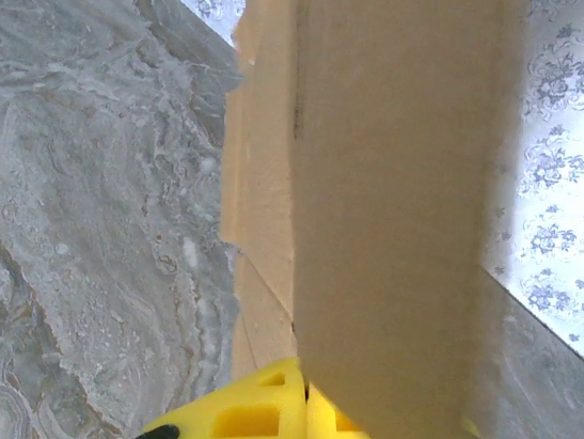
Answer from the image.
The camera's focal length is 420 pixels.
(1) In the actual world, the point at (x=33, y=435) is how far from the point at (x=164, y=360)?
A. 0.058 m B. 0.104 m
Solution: B.
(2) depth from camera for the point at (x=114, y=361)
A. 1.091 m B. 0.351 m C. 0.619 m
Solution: B.
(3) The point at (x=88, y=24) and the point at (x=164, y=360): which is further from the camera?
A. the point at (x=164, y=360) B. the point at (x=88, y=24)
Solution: B.
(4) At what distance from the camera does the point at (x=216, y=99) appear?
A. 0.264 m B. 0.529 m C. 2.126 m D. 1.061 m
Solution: B.
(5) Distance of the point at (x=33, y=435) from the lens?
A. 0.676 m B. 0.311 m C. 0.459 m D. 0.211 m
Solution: B.
